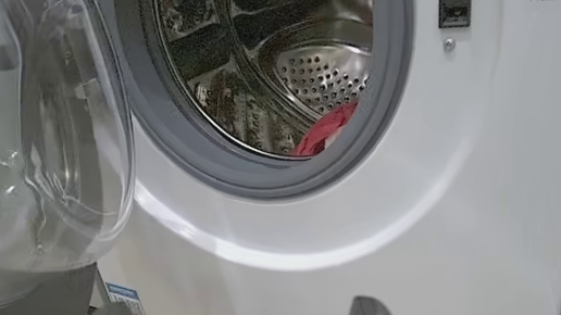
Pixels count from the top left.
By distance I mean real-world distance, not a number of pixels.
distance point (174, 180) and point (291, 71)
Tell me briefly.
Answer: Estimated: 12.5 inches.
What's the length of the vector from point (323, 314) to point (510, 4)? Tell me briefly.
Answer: Roughly 14.4 inches.
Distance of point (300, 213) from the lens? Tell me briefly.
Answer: That's 22.5 inches.
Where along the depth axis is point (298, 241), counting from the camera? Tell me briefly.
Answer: About 23.0 inches from the camera.
